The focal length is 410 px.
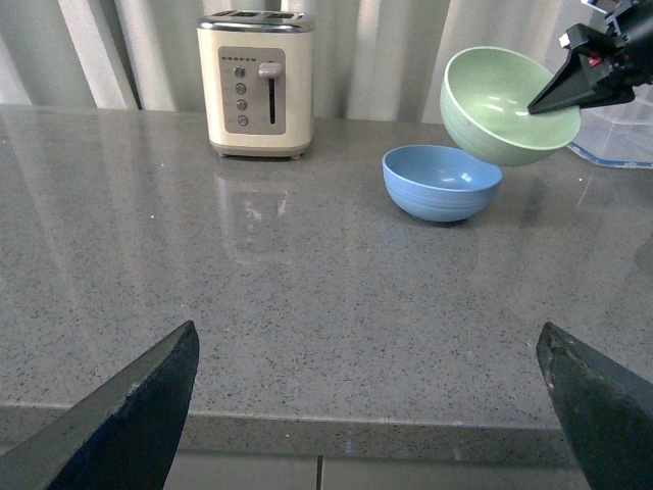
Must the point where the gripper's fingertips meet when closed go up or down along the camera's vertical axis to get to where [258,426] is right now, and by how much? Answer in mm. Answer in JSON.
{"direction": "down", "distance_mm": 87}

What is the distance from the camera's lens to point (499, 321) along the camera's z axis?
0.329m

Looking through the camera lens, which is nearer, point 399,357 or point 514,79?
point 399,357

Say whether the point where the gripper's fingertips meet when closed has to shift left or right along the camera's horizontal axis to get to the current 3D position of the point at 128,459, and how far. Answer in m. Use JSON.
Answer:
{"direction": "left", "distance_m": 0.044}

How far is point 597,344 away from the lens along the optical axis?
0.310m

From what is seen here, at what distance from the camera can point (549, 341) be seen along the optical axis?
97 mm

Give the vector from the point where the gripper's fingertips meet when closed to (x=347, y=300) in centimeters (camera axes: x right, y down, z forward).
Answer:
(0.9, 2.0, 24.3)

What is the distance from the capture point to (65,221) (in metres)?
0.442

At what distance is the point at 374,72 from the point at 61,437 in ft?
2.621

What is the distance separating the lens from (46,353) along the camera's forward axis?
0.924 ft

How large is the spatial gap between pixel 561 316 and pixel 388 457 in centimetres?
19.0

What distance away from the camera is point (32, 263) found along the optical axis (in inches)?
14.69

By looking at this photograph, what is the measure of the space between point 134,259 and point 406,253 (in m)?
0.264

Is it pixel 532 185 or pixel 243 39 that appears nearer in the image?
pixel 243 39

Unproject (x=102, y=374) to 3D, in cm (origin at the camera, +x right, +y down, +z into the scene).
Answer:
(-14.9, 8.2, 26.9)

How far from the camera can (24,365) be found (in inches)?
10.73

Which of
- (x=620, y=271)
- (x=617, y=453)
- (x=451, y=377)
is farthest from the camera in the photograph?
(x=620, y=271)

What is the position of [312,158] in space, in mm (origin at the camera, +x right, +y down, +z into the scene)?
(-21, -144, 637)

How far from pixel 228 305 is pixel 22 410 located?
146mm

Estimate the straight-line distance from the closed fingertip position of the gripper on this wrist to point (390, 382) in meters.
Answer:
0.187

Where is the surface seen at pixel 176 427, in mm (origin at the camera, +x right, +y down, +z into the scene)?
(-33, 38, 88)

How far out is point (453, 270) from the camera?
38.8 cm

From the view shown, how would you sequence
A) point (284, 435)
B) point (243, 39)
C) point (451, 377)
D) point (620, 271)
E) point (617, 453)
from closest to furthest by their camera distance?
point (617, 453) < point (284, 435) < point (451, 377) < point (620, 271) < point (243, 39)

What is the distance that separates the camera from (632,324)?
0.332m

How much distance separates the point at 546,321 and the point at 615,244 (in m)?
0.188

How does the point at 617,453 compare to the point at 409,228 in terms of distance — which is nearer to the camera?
the point at 617,453

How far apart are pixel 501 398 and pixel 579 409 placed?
7.81 inches
